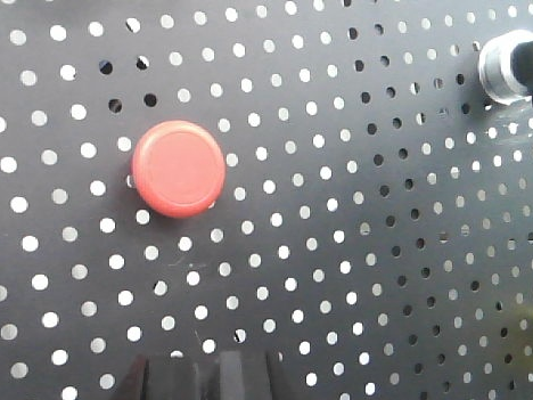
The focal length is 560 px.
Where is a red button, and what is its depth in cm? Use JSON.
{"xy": [180, 170], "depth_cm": 23.2}
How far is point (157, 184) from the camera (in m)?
0.229
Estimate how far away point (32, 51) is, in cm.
23.0
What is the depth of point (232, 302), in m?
0.266
